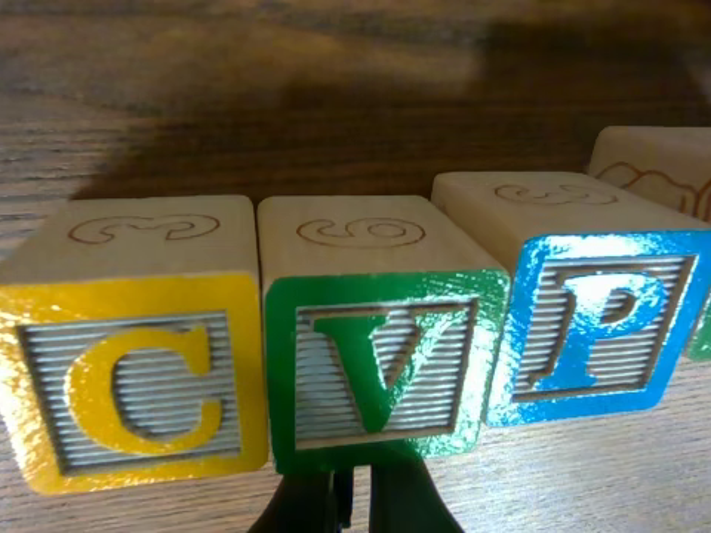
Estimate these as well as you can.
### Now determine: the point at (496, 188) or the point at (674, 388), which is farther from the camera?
The point at (674, 388)

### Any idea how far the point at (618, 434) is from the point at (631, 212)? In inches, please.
3.1 in

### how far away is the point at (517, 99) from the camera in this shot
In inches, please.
3.3 in

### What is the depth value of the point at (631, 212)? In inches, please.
2.7 in

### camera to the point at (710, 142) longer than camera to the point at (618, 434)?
No

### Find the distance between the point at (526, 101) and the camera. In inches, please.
3.3 in

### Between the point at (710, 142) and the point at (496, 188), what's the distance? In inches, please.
1.3 in

